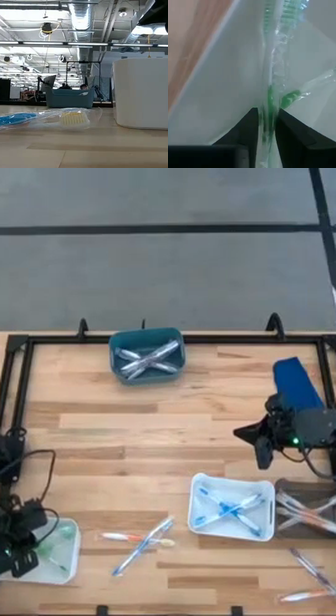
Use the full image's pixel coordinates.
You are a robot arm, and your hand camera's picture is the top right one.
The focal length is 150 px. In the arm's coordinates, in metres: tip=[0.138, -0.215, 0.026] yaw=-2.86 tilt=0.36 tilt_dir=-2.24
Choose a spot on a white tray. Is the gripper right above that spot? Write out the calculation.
White tray: pixel (220, 93)
Spot straight below the gripper: (252, 99)
Gap right in the image ≈ -0.030 m
Gap up in the image ≈ 0.008 m
Image right, in the arm's axes = (cos(yaw), sin(yaw)) = (cos(-2.86), sin(-2.86)) = (-0.961, -0.278)
Image up, in the arm's axes = (-sin(yaw), cos(yaw)) = (0.278, -0.961)
Move = gap right × image right + gap up × image up = -0.030 × (-0.961, -0.278) + 0.008 × (0.278, -0.961) = (0.031, 0.001) m
Goal = tip + move = (0.138, -0.215) + (0.031, 0.001) = (0.169, -0.214) m
Length of the move = √(0.031² + 0.001²) = 0.031 m
Lined up (within 0.02 m)? 0.031 ≥ 0.02, so no
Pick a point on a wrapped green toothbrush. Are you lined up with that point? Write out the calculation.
Wrapped green toothbrush: pixel (273, 55)
Spot straight below the gripper: (252, 99)
Gap right in the image ≈ 0.020 m
Gap up in the image ≈ 0.042 m
Image right, in the arm's axes = (cos(yaw), sin(yaw)) = (cos(-2.86), sin(-2.86)) = (-0.961, -0.278)
Image up, in the arm's axes = (-sin(yaw), cos(yaw)) = (0.278, -0.961)
Move = gap right × image right + gap up × image up = 0.020 × (-0.961, -0.278) + 0.042 × (0.278, -0.961) = (-0.008, -0.046) m
Goal = tip + move = (0.138, -0.215) + (-0.008, -0.046) = (0.130, -0.261) m
Length of the move = √((-0.008)² + (-0.046)²) = 0.047 m
Lined up (within 0.02 m)? 0.047 ≥ 0.02, so no
